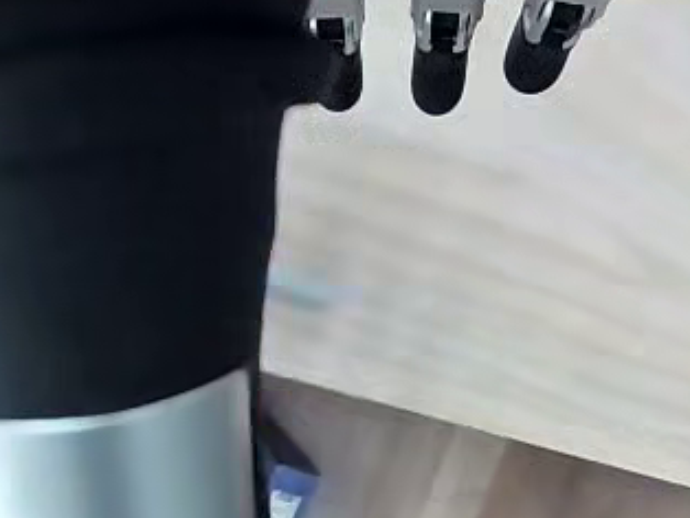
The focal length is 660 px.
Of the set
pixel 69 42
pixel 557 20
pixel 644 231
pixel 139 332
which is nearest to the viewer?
pixel 69 42

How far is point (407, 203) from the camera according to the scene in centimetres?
27.4

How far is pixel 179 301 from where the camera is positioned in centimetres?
6.6

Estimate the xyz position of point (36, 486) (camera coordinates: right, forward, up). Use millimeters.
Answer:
(-33, 71, -25)

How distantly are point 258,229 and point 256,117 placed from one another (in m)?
0.01

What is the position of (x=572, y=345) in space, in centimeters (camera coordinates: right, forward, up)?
(11.2, 32.2, -4.3)

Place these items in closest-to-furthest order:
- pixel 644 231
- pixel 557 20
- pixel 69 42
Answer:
pixel 69 42 < pixel 557 20 < pixel 644 231

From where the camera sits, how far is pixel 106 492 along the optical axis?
0.240 feet

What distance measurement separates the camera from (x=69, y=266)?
0.200ft

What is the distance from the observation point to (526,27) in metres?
0.17

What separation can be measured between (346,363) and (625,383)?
0.16 m

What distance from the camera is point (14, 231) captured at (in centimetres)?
6.0

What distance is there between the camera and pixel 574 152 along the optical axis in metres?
0.31

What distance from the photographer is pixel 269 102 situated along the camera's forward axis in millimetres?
63

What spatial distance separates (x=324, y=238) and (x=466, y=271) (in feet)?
0.23

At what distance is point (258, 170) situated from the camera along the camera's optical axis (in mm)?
66

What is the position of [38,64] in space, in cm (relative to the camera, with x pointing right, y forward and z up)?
(-2.1, 4.6, 1.3)

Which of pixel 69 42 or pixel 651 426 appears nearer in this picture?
pixel 69 42

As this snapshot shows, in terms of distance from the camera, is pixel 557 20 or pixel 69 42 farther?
pixel 557 20

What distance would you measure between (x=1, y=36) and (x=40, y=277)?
0.03 m

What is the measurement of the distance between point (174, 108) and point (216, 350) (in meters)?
0.03

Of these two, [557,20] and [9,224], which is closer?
[9,224]

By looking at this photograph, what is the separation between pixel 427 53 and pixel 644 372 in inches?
9.77
